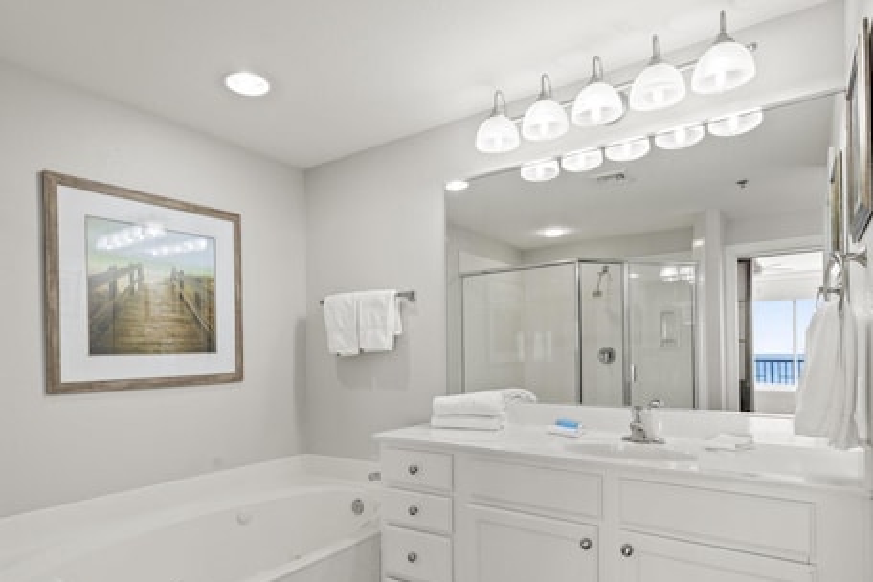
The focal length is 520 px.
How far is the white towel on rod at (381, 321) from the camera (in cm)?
269.5
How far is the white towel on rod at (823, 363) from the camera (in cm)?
126.1
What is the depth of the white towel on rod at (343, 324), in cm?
280.9
